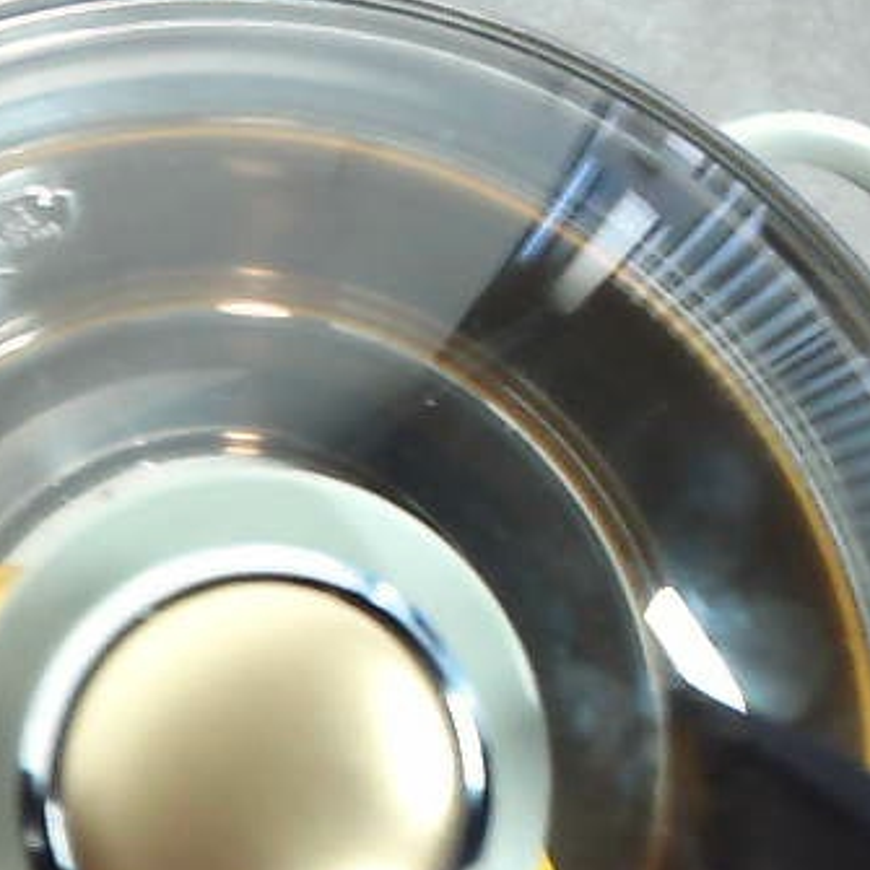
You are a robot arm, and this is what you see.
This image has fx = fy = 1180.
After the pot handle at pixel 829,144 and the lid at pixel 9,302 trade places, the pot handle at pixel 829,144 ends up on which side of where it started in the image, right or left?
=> left
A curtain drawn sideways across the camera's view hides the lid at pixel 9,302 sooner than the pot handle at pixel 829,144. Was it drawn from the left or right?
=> left
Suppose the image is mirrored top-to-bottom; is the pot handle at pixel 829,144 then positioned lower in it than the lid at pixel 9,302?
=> yes
